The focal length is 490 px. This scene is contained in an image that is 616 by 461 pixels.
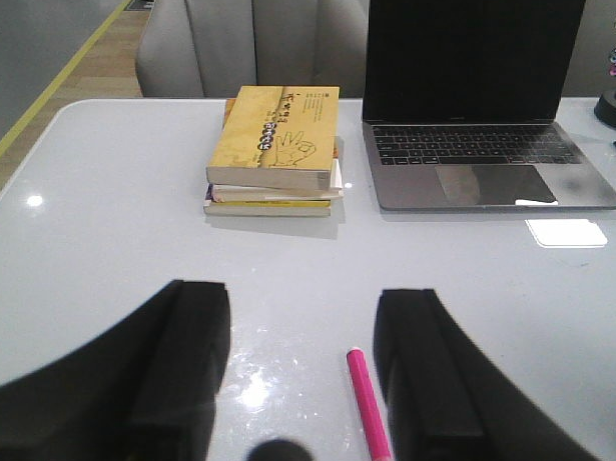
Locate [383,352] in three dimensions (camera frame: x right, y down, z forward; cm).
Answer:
(1.6, 2.6, 10.5)

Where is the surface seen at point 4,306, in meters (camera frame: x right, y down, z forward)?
(-0.298, 0.074, 0.490)

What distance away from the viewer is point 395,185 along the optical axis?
63.0cm

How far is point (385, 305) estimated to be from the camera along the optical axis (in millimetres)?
106

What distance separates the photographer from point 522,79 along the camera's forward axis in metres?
0.726

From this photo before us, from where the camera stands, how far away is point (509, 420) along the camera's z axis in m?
0.073

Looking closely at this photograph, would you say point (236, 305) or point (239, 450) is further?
point (236, 305)

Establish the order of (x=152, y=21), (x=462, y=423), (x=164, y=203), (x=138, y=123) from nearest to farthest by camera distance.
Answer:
1. (x=462, y=423)
2. (x=164, y=203)
3. (x=138, y=123)
4. (x=152, y=21)

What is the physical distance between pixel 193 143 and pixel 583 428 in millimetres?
570

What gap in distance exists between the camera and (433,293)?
0.372ft

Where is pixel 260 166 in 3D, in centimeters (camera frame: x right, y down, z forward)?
(-5.4, -7.4, 56.2)

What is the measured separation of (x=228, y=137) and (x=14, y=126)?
81.74 inches

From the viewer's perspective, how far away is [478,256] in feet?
1.807

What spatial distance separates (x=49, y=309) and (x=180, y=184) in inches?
8.73

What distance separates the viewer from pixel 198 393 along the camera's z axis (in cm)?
8.2

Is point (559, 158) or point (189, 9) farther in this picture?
point (189, 9)

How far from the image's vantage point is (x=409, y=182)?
63.6cm

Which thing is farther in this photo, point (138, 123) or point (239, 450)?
point (138, 123)

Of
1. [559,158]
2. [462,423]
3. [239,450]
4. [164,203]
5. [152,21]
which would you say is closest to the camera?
[462,423]

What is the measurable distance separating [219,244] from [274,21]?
633 millimetres

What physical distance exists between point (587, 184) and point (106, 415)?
0.693 m

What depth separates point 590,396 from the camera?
0.429m

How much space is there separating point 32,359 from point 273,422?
0.225m
